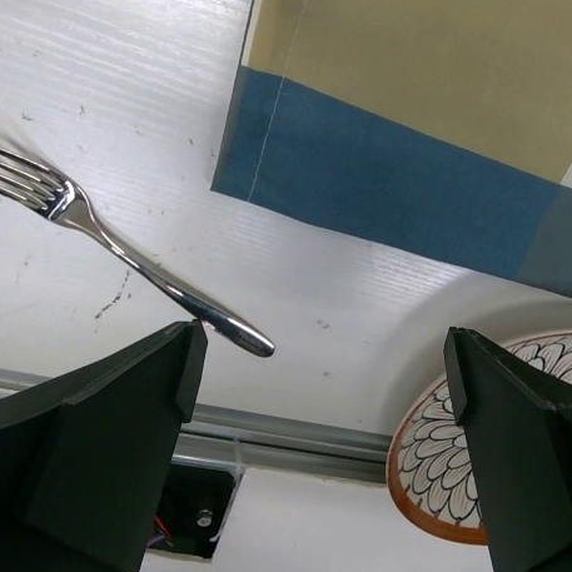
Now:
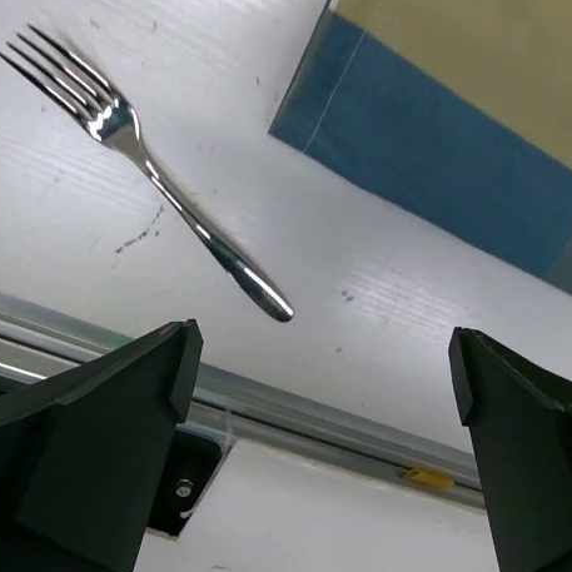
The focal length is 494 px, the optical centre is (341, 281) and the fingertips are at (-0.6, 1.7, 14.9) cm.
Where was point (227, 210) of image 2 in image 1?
[189, 264]
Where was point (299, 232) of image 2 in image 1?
[263, 273]
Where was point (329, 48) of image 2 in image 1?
[251, 101]
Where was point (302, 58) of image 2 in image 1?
[228, 114]
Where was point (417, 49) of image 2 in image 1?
[339, 85]
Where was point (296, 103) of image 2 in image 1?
[230, 157]
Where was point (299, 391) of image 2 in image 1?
[298, 416]
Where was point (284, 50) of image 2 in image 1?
[211, 110]
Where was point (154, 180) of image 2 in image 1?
[114, 249]
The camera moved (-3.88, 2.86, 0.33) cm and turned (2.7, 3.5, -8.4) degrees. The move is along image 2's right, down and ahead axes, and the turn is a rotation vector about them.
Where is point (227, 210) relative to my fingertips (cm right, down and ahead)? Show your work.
In image 1: (189, 264)
Lens distortion: small
Corrected for the turn = (189, 264) rotated by (-2.7, -3.5, 8.4) degrees = (158, 262)
Shift in x = 158 − 227 = -69 px
Pixels from centre = 158 − 341 = -183 px
Depth = (focal length × move right − pixels from centre × move ahead) ÷ shift = (494 × (-3.88) − (-183) × 0.33) ÷ (-69) = (-1916.72 − (-60.39)) ÷ (-69) = -1856.33 ÷ (-69) = 26.9 cm
Right of the camera = (x − centre x) × depth ÷ focal length = (227 − 341) × 26.9 ÷ 494 = -6.2 cm
Down from the camera = (y − centre y) × depth ÷ focal length = (210 − 281) × 26.9 ÷ 494 = -3.9 cm
From the fingertips = (right, down, depth) − fingertips = (-6.2, -3.9, 26.9) − (-0.6, 1.7, 14.9) = (-5.6, -5.6, 12.0) cm
Would closing now pinch that exact spot? no
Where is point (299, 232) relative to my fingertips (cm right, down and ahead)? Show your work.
In image 1: (263, 273)
Lens distortion: small
Corrected for the turn = (263, 273) rotated by (-2.7, -3.5, 8.4) degrees = (232, 283)
Shift in x = 232 − 299 = -67 px
Pixels from centre = 232 − 341 = -109 px
Depth = (focal length × move right − pixels from centre × move ahead) ÷ shift = (494 × (-3.88) − (-109) × 0.33) ÷ (-67) = (-1916.72 − (-35.97)) ÷ (-67) = -1880.75 ÷ (-67) = 28.1 cm
Right of the camera = (x − centre x) × depth ÷ focal length = (299 − 341) × 28.1 ÷ 494 = -2.4 cm
Down from the camera = (y − centre y) × depth ÷ focal length = (232 − 281) × 28.1 ÷ 494 = -2.8 cm
From the fingertips = (right, down, depth) − fingertips = (-2.4, -2.8, 28.1) − (-0.6, 1.7, 14.9) = (-1.8, -4.5, 13.2) cm
Would closing now pinch that exact spot? no
